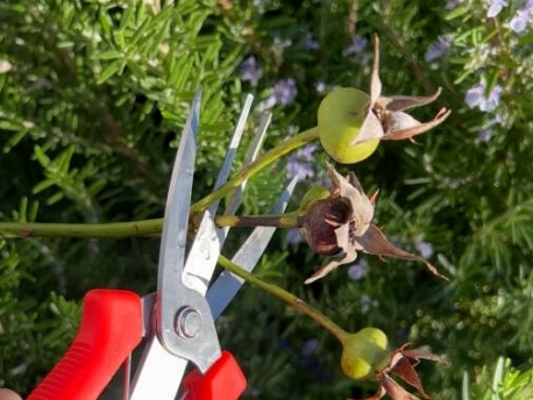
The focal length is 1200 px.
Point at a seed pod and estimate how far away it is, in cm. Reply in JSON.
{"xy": [345, 125], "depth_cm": 32.0}
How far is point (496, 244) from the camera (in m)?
0.51
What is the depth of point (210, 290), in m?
0.42
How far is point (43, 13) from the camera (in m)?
0.49
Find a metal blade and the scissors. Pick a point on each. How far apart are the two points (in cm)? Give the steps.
Metal blade: at (179, 204), depth ≈ 37.0 cm
Scissors: at (155, 375), depth ≈ 39.5 cm
Gap in the image plane ≈ 5.5 cm
Depth gap = 39.5 - 37.0 = 2.5 cm
Distance = √(gap in the image plane² + depth gap²) = √(5.5² + 2.5²) = 6.0 cm
